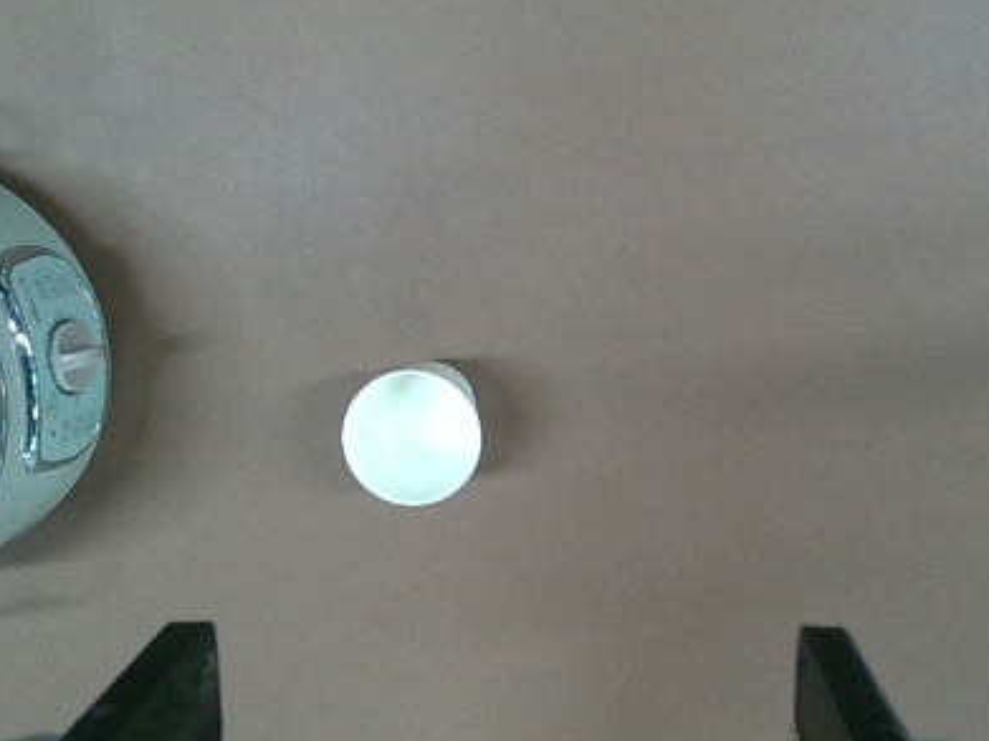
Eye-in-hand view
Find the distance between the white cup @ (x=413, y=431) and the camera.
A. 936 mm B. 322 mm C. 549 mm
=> C
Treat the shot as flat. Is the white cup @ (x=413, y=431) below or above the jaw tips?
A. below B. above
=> B
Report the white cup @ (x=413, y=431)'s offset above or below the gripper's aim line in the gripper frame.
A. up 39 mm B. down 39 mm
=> B
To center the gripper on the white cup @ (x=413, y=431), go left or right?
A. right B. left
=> B
